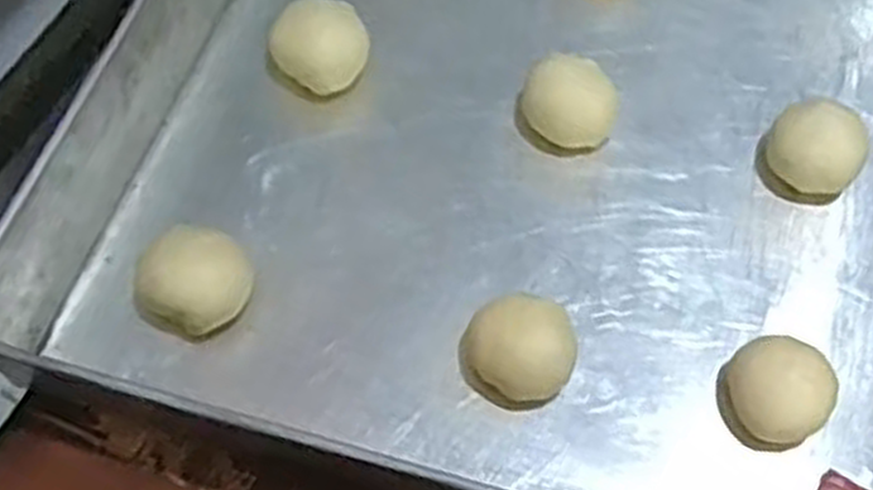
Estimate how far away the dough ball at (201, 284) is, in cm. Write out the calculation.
Edge pixels: (133, 284), (254, 284)
True size: about 5.4 cm
Apparent size = 254 - 133 = 121 px
Focal length: about 1020 px
Distance from the camera = focal length * true size / apparent size = 1020 * 5.4 / 121 = 45.5 cm
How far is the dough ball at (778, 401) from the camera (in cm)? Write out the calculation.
Edge pixels: (717, 394), (838, 394)
True size: about 5.4 cm
Apparent size = 838 - 717 = 121 px
Distance from the camera = focal length * true size / apparent size = 1020 * 5.4 / 121 = 45.5 cm
